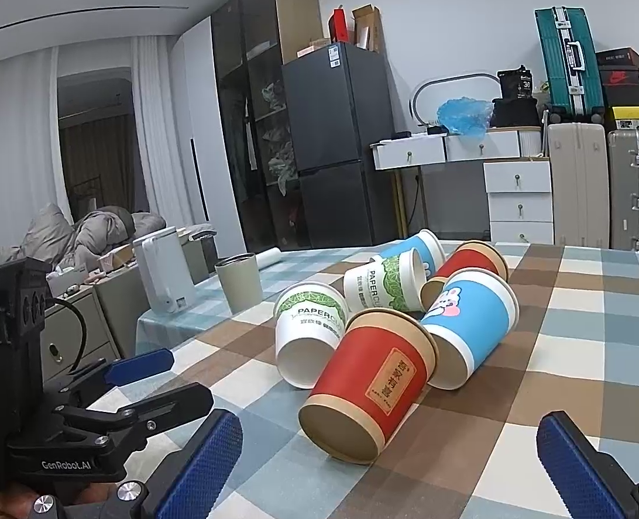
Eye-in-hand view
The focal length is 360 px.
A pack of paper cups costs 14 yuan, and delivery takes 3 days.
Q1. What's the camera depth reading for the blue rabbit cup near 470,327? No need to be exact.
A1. 10 inches

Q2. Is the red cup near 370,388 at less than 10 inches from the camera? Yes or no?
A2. yes

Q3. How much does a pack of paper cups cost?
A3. 14 yuan

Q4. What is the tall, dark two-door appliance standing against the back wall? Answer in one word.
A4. Fridge

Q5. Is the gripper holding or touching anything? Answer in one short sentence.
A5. No, the gripper's jaws are open and nothing is between them.

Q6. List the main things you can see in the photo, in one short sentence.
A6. There are paper cups on a checked tablecloth, a fridge, suitcases, white drawers, curtains and a bed with rumpled bedding.

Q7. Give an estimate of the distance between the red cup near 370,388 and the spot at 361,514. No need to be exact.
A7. 3 inches

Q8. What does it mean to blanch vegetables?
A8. Boil them briefly, then cool them quickly

